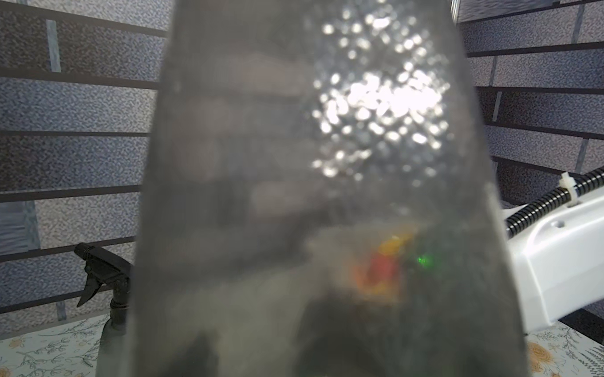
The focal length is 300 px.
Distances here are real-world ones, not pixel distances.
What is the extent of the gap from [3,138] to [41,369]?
1.048ft

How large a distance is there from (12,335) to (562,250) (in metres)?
0.741

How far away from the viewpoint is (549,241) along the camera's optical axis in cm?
15.1

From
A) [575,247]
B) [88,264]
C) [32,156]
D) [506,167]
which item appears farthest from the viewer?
[506,167]

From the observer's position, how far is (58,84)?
0.504 metres

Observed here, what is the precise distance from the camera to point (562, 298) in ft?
0.497

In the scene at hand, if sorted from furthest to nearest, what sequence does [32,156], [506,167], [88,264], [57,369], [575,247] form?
1. [506,167]
2. [32,156]
3. [57,369]
4. [88,264]
5. [575,247]

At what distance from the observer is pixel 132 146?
1.883 feet

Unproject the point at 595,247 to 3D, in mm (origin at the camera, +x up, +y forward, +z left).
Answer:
(-30, 147, -159)

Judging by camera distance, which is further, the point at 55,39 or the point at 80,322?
the point at 80,322

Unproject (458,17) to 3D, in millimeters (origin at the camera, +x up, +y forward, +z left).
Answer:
(463, 802, -453)

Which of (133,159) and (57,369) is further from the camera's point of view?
(133,159)

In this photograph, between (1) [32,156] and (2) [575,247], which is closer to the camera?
(2) [575,247]

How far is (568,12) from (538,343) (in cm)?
64.3

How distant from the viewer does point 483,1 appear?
733 mm

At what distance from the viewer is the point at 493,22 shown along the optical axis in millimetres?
715

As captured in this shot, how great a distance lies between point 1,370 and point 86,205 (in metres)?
0.232

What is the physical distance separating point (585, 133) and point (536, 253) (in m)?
0.648

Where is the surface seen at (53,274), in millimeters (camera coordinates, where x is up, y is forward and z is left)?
(-137, 569, 423)

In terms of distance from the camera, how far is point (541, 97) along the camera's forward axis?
24.91 inches

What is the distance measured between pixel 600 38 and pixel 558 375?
604 millimetres

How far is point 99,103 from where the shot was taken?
534 mm

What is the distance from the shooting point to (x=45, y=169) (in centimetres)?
52.6
